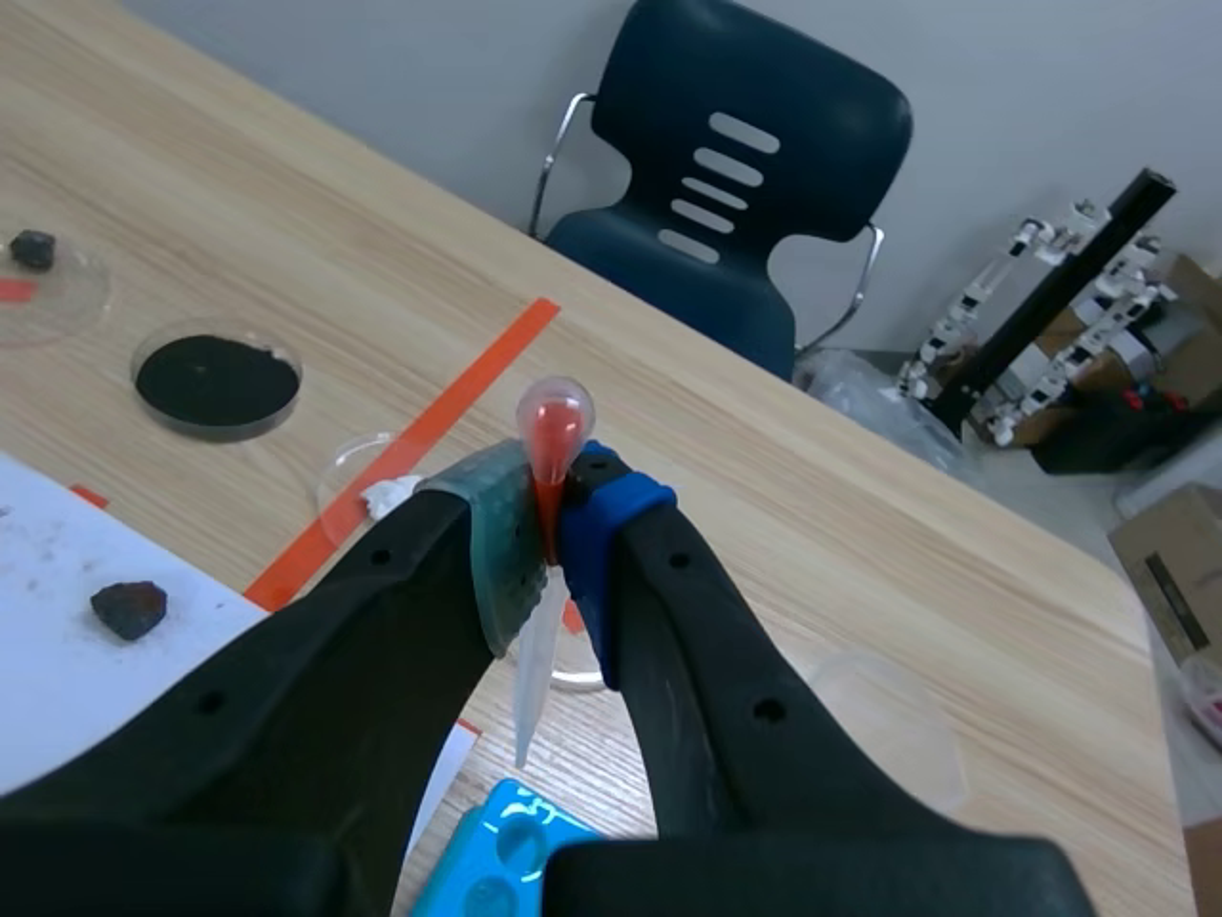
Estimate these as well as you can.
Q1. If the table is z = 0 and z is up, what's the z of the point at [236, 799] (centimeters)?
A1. Around 29.4 centimeters.

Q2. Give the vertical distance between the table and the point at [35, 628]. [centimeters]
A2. Around 0.0 centimeters.

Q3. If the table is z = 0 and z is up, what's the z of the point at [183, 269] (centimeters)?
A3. Around 0.0 centimeters.

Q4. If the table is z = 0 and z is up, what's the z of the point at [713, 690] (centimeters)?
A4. Around 30.5 centimeters.

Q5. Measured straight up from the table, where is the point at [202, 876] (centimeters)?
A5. Around 30.8 centimeters.

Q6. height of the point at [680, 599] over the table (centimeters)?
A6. Around 29.9 centimeters.

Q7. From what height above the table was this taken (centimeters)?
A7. Around 36.3 centimeters.

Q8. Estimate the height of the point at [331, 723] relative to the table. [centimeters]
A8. Around 28.7 centimeters.

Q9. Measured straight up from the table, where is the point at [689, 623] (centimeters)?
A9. Around 30.1 centimeters.

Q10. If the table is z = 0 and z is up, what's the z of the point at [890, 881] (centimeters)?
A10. Around 32.2 centimeters.

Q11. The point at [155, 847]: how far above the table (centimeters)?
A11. Around 30.6 centimeters.

